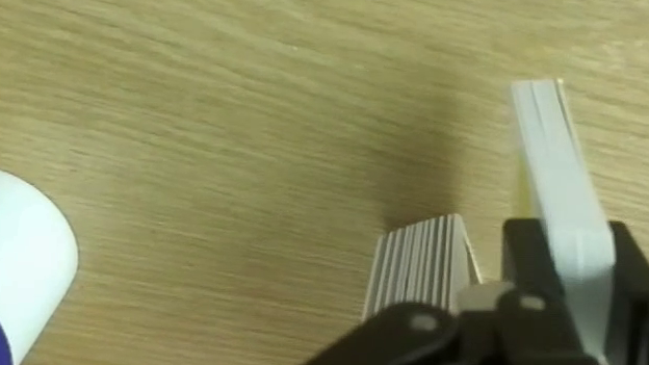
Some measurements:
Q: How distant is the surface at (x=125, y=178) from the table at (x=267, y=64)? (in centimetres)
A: 7.4 centimetres
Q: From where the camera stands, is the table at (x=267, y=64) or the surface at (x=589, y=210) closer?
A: the surface at (x=589, y=210)
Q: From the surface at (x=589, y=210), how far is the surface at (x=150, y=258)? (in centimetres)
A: 20.7 centimetres
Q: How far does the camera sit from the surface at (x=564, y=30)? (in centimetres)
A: 24.3 centimetres
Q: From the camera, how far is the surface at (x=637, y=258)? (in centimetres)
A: 14.2 centimetres
